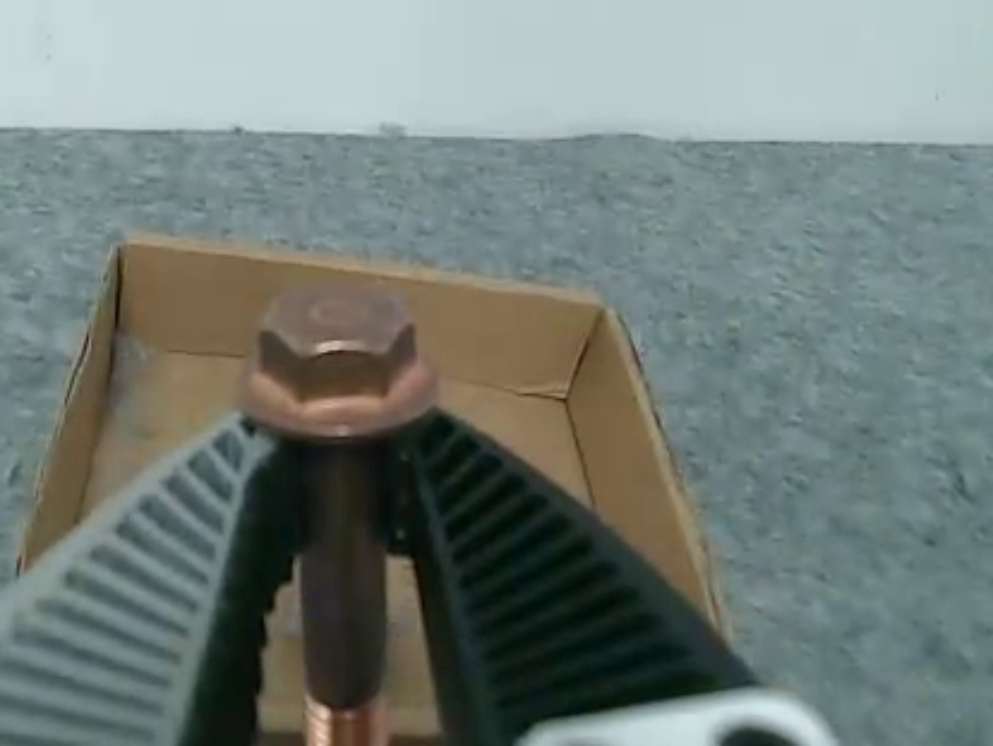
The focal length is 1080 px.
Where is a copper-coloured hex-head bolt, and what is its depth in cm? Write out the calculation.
Location: (336, 373)
Edges: (248, 364), (428, 364)
Apparent size = 428 − 248 = 180 px
Physical size ≈ 2.0 cm
Depth = focal length × physical size / apparent size = 1080 × 2.0 / 180 = 12.0 cm
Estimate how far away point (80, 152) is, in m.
0.47
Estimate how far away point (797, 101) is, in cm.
62.0
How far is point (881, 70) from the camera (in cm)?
62.6
